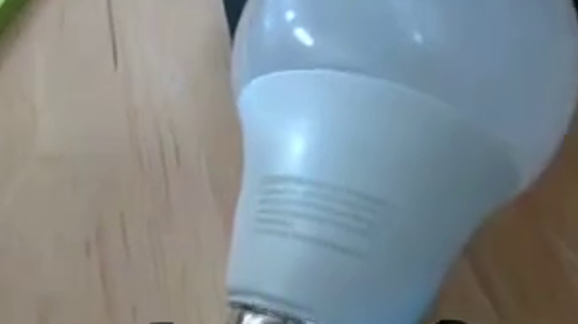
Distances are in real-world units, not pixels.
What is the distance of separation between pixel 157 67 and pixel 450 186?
0.364 ft

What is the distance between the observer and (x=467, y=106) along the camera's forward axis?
0.274 ft

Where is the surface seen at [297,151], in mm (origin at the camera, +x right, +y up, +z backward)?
(1, 1, -85)

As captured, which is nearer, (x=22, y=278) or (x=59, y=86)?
(x=22, y=278)

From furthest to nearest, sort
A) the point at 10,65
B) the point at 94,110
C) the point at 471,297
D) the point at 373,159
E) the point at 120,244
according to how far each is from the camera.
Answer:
1. the point at 10,65
2. the point at 94,110
3. the point at 120,244
4. the point at 471,297
5. the point at 373,159

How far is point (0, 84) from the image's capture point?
0.18 metres

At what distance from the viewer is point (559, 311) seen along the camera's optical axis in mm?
103

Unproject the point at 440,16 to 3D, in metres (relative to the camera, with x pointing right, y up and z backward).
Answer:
(0.019, 0.018, -0.083)

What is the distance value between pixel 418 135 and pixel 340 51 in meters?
0.01

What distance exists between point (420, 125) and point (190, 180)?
7.2 centimetres

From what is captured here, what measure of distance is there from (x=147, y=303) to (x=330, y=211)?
2.13 inches

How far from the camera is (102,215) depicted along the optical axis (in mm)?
141

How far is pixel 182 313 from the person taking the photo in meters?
0.12

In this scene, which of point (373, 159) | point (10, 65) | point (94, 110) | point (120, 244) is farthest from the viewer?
point (10, 65)

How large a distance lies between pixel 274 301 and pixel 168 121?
8.9cm

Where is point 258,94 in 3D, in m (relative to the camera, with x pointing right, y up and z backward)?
(-0.004, 0.009, -0.091)

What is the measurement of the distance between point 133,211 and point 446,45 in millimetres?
82

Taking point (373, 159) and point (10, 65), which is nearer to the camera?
point (373, 159)

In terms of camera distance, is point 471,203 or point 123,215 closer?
point 471,203

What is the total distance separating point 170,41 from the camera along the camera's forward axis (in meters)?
0.18

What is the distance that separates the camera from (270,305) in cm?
8.0

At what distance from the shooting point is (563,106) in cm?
9.1

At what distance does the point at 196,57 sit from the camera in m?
0.17
